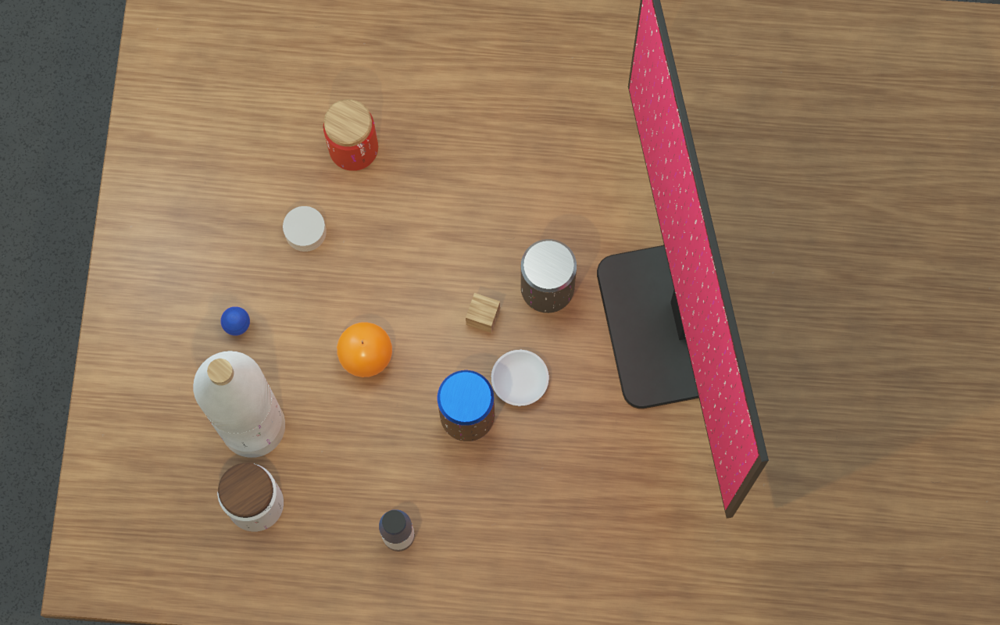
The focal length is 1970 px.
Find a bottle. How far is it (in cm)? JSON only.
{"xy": [239, 404], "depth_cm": 241.2}
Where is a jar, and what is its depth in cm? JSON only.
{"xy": [350, 135], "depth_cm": 265.9}
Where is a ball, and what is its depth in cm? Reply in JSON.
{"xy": [235, 320], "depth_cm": 266.2}
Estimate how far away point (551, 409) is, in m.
2.666
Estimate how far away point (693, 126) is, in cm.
277.4
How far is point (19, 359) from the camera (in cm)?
360.9
